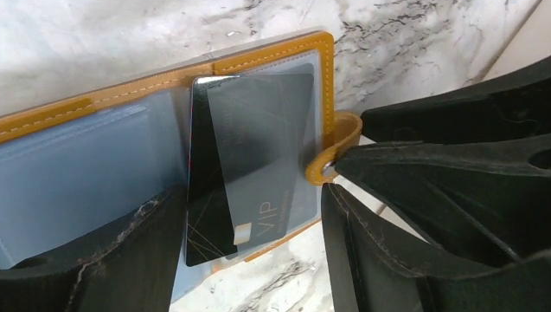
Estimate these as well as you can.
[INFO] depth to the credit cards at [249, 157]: 15.9 cm
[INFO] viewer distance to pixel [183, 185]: 14.7 cm
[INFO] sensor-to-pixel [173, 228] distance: 12.7 cm
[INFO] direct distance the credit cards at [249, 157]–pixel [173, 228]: 4.6 cm
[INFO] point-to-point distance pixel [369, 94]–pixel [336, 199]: 9.5 cm
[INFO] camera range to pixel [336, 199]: 12.3 cm
